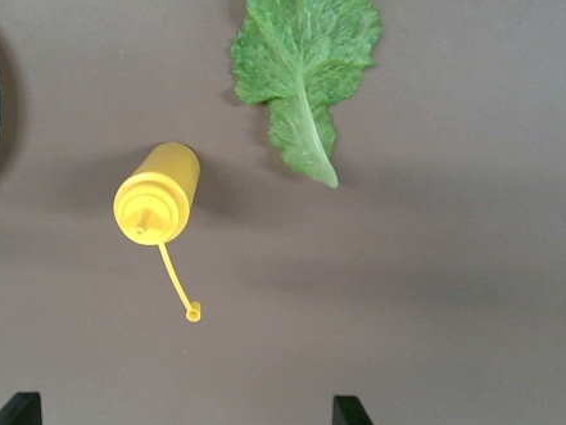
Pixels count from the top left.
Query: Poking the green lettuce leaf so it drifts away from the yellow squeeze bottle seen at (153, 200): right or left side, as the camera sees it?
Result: Left
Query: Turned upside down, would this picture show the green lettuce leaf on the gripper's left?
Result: Yes
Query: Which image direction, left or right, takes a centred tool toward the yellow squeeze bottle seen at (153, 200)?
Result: Left
